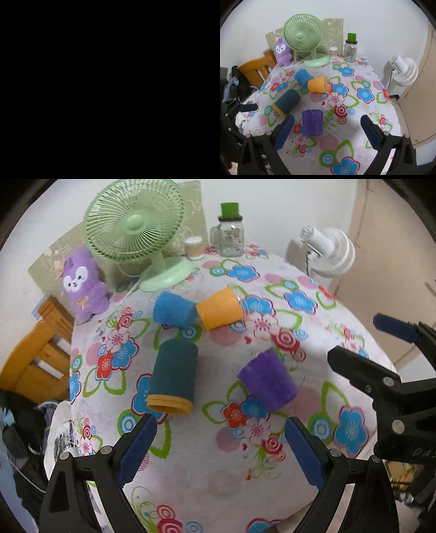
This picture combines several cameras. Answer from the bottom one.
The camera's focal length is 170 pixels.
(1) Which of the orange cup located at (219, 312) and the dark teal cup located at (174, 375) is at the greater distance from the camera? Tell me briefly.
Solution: I'd go with the orange cup.
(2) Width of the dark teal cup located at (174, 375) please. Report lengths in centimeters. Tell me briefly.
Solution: Somewhere near 6.5 cm.
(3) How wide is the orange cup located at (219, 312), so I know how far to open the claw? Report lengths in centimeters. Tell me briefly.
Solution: Looks like 7.4 cm.
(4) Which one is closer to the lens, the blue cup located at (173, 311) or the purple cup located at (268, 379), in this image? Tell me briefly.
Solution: The purple cup, by the look of it.
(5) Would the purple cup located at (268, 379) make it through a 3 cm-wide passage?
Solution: No
